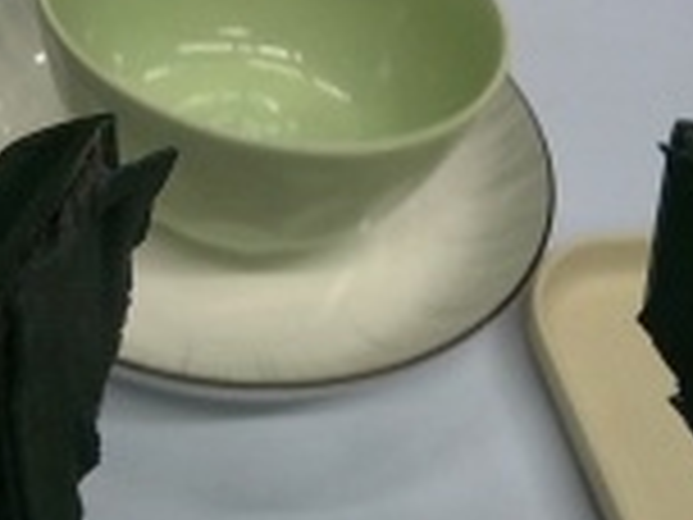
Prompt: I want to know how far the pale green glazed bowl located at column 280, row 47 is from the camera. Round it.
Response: about 31 cm

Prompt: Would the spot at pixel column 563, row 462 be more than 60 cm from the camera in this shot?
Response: no

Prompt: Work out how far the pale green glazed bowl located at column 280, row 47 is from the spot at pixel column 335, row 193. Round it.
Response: about 10 cm

